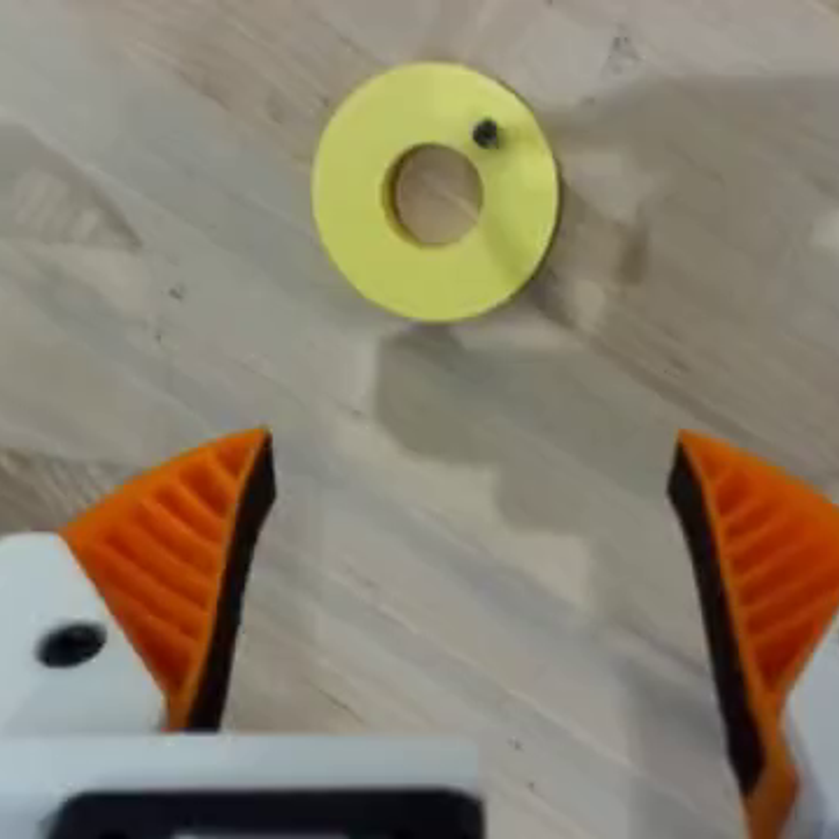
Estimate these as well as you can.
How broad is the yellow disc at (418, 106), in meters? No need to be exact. 0.09 m
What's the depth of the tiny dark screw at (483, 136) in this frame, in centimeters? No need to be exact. 29 cm
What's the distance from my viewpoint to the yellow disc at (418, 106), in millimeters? 296 mm
